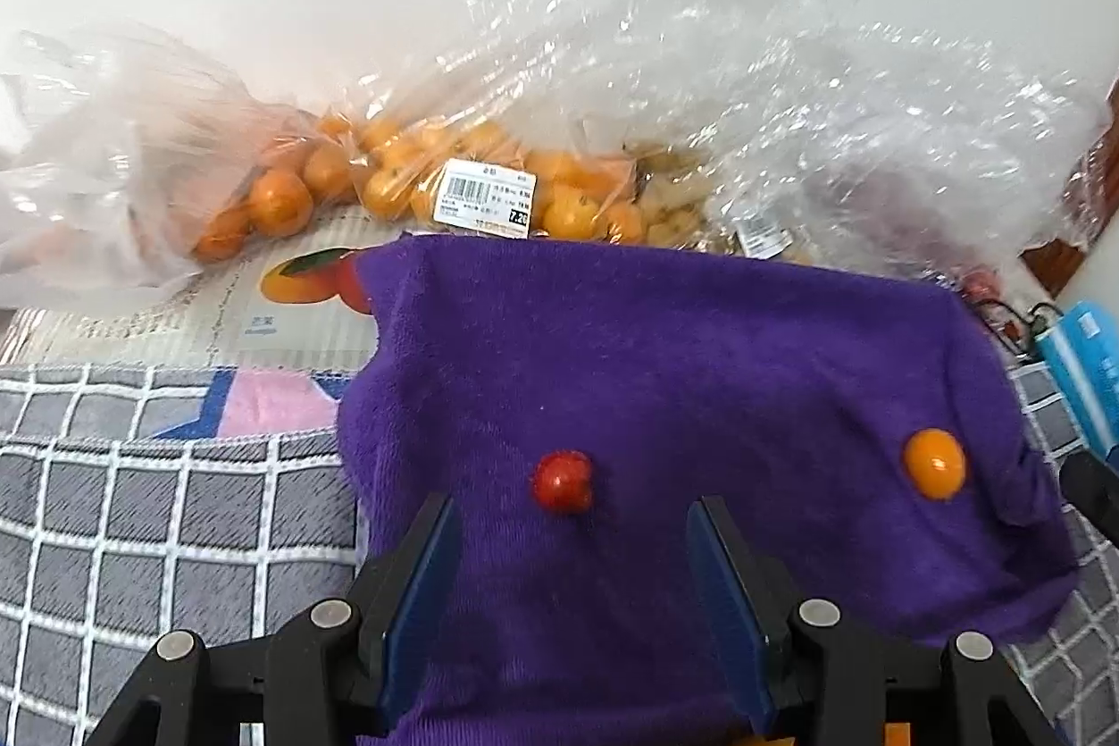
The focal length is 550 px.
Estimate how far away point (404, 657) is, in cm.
7.2
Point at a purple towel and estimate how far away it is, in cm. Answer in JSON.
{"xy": [769, 387], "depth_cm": 26.2}
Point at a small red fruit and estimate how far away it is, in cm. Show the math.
Position in the image: (565, 472)
Edge pixels: (562, 451), (562, 514)
Size in the image = 514 - 451 = 63 px
Real size ≈ 2.3 cm
Depth = focal length × real size / size in the image = 550 × 2.3 / 63 = 20.1 cm
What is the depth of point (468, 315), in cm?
23.7
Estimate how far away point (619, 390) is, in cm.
24.6
